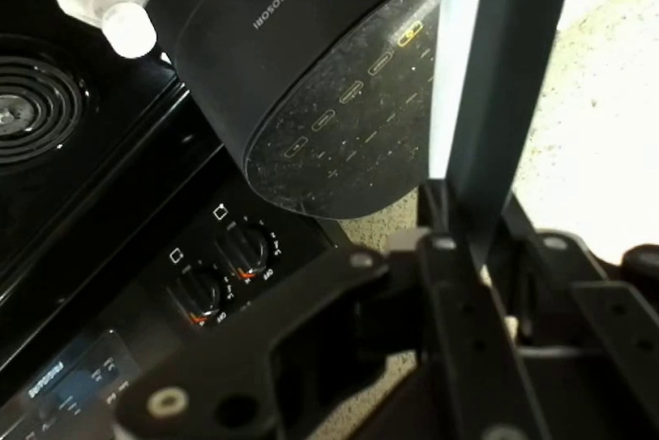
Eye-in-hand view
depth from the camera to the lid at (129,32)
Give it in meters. approximately 0.414 meters
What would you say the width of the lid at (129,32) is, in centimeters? approximately 3.1 centimeters
